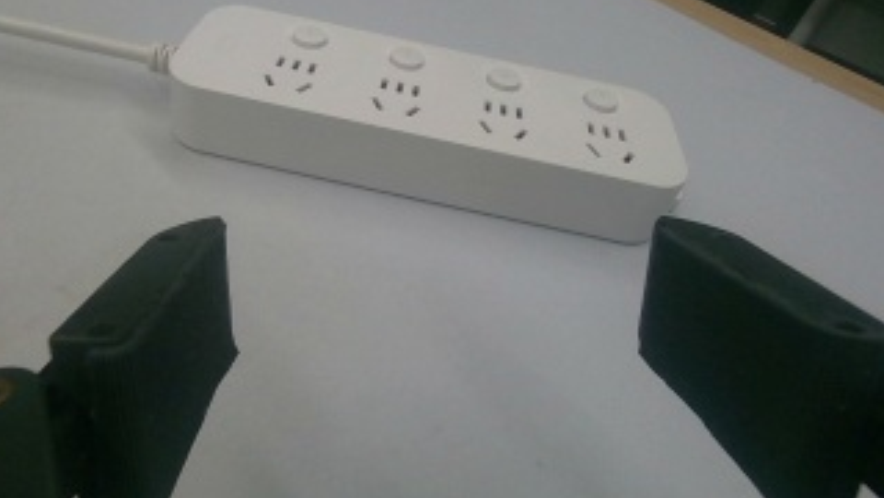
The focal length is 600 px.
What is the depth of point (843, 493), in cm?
6.9
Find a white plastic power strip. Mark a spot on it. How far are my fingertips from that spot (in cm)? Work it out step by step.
Where the fingertips would meet: at (416, 261), depth ≈ 11.2 cm
White plastic power strip: at (310, 98), depth ≈ 21.8 cm
Forward = object depth - fingertip depth = 21.8 - 11.2 = 10.6 cm
Right of the fingertips ≈ -3.0 cm
Down from the fingertips ≈ -5.2 cm
Total distance = √(forward² + right² + down²) = √(10.6² + (-3.0)² + (-5.2)²) = 12.2 cm
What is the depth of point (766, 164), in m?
0.29
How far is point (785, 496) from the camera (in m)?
0.07
